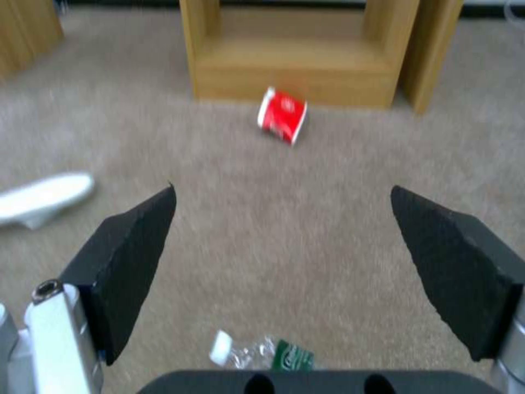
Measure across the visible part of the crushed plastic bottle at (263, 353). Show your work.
True size: about 14.3 cm
Edges: (212, 348), (313, 359)
Apparent size = sqrt((313 - 212)^2 + (359 - 348)^2) = 102 px
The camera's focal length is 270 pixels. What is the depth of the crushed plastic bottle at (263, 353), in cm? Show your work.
Distance from the camera = focal length * true size / apparent size = 270 * 14.3 / 102 = 37.9 cm
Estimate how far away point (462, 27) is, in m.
1.157
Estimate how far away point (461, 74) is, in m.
0.902
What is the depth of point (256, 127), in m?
0.726
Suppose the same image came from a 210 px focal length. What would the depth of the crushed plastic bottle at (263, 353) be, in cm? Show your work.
Distance from the camera = focal length * true size / apparent size = 210 * 14.3 / 102 = 29.4 cm
